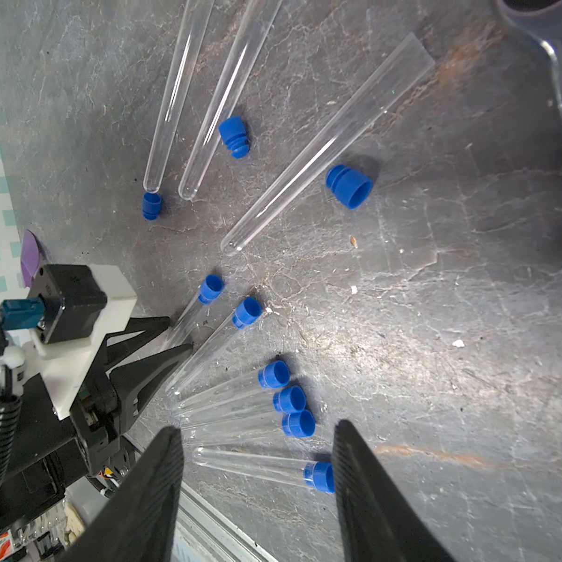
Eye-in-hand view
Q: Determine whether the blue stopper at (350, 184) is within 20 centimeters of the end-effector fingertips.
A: Yes
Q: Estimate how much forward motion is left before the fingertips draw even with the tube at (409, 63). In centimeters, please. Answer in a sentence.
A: The gripper's remaining advance to be level with the tube at (409, 63) is 9.7 centimeters.
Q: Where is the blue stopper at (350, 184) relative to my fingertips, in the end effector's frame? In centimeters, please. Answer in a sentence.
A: In the end effector's own frame, reaching the blue stopper at (350, 184) takes a move of 4.5 centimeters right, 5.6 centimeters up and 9.1 centimeters forward.
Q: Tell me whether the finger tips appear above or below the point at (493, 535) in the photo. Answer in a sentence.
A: The finger tips appear above the point at (493, 535) in the photo.
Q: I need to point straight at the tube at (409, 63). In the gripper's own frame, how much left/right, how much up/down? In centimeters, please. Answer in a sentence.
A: In the tool frame, pointing the fingers straight at the tube at (409, 63) calls for a shift of 6.6 centimeters right and 10.2 centimeters up.
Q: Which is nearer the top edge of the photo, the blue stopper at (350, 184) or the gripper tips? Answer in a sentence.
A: The blue stopper at (350, 184) is nearer the top of the photo than the gripper tips.
